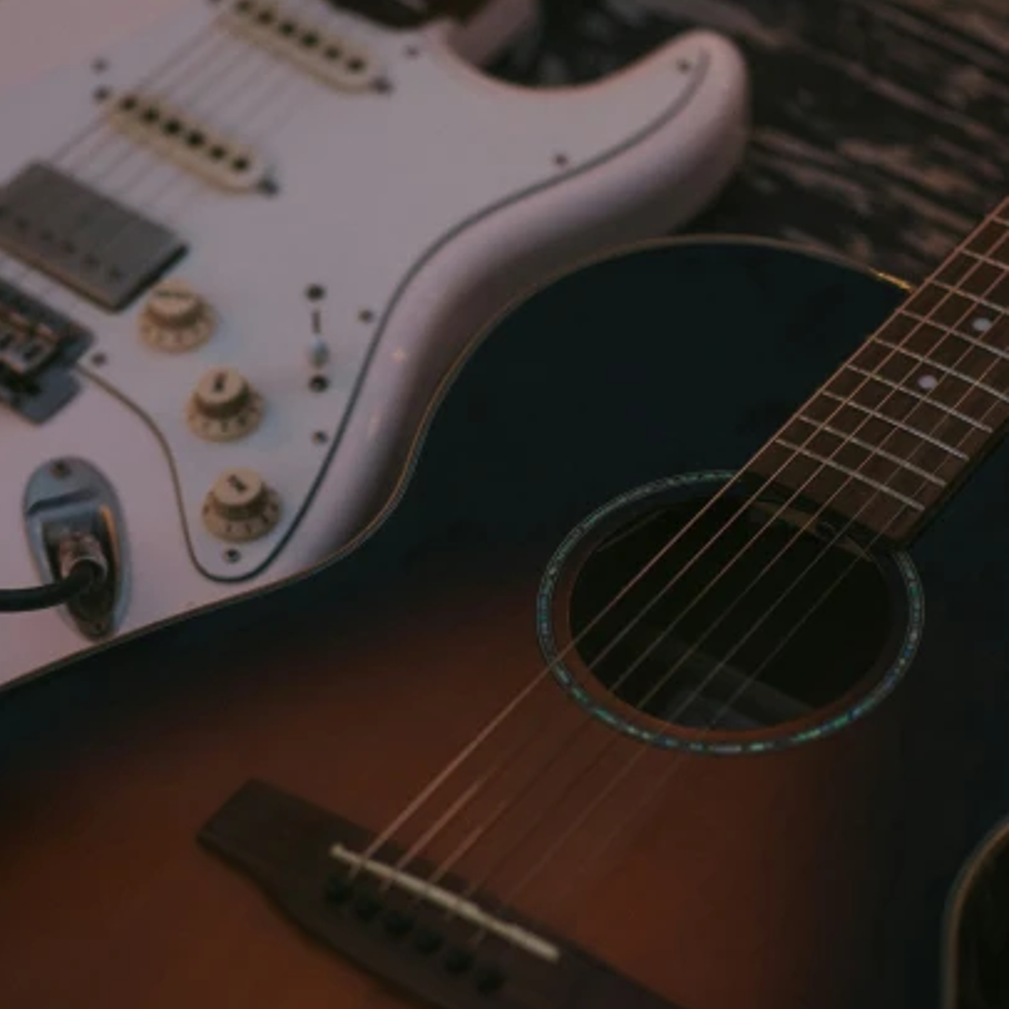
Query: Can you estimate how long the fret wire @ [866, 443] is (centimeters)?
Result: roughly 5.4 cm
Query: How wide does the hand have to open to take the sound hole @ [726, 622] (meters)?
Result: roughly 0.083 m
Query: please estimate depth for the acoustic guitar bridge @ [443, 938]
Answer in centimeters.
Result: roughly 96.6 cm
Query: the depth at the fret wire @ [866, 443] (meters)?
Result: roughly 1.088 m
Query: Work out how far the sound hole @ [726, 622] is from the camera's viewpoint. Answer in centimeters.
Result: roughly 111.0 cm
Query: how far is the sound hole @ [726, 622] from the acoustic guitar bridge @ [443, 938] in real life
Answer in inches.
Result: roughly 7.8 in
